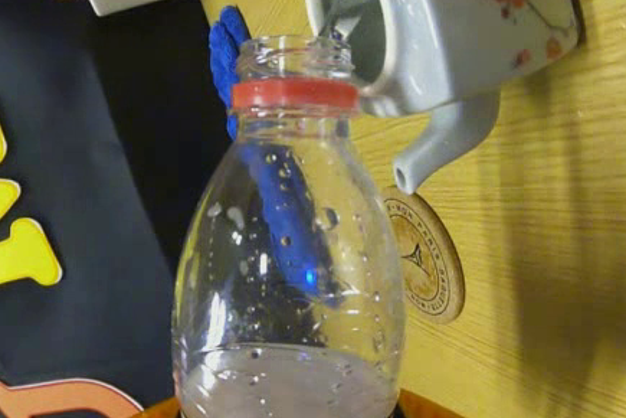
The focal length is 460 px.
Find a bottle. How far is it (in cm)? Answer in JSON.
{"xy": [289, 273], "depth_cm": 9.2}
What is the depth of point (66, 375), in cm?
59.4
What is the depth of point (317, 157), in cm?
9.8
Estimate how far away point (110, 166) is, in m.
0.565
